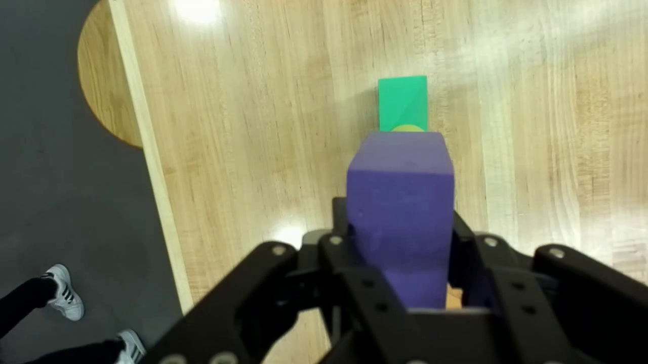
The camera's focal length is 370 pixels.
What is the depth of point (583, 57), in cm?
32.1
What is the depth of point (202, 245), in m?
0.442
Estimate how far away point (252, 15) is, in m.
0.374
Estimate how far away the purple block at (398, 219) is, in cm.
13.3
